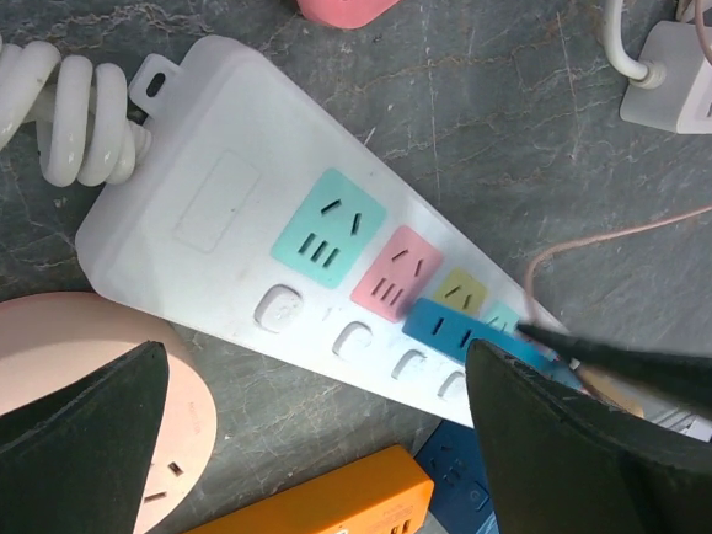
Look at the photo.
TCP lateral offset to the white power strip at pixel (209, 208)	1.1 inches left
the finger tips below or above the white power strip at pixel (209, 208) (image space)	below
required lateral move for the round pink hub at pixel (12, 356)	left
